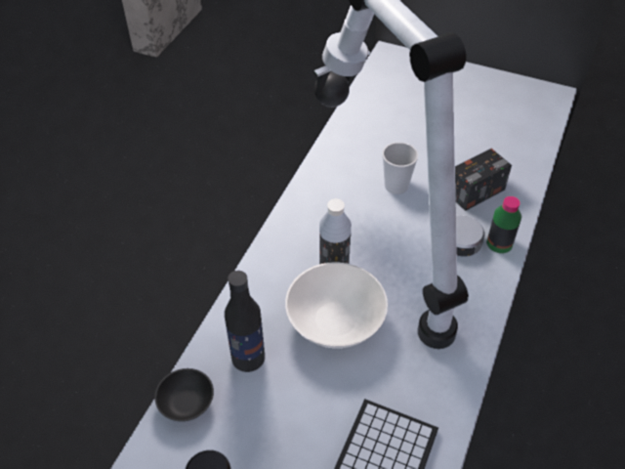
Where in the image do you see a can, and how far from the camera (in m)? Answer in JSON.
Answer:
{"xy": [469, 235], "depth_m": 1.430}

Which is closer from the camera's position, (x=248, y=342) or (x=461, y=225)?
(x=248, y=342)

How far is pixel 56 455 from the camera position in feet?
6.01

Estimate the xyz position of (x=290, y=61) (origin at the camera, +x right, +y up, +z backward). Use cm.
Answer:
(-8.7, 68.7, -289.7)

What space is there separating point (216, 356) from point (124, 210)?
120.2 centimetres

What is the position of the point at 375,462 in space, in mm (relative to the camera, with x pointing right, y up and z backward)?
(99, -358, -1149)

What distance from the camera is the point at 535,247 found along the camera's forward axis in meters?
2.27

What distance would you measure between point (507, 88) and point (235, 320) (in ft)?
3.26

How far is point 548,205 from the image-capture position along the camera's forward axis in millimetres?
2382

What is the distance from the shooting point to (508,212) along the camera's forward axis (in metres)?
1.38

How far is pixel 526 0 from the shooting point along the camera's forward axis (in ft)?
5.49

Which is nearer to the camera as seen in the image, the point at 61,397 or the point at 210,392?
the point at 210,392

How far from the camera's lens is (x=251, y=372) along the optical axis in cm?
127.4

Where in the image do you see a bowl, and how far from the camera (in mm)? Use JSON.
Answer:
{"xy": [184, 395], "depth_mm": 1241}

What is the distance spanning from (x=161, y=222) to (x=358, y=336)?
1.20 meters

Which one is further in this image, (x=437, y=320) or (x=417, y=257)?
(x=417, y=257)

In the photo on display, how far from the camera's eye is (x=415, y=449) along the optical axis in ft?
3.81

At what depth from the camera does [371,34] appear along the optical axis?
3012 mm

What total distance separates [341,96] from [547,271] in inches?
44.73
